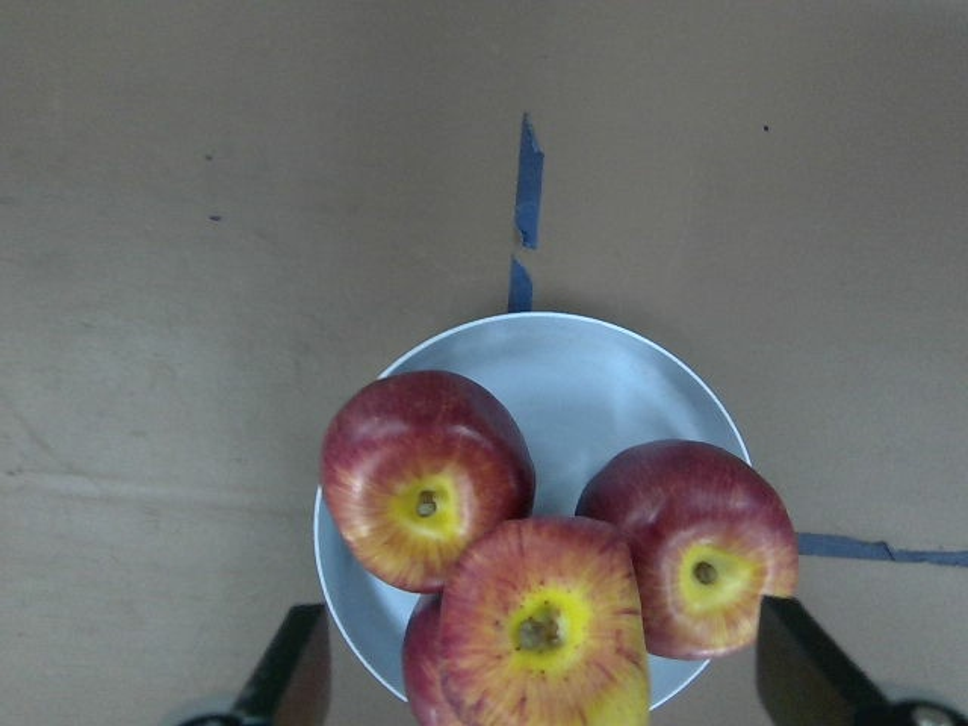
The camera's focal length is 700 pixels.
With the gripper as reference, the apple @ (707, 528) sits to the right.
Measured along the approach axis, the fingertips are short of the apple @ (707, 528) by 7.4cm.
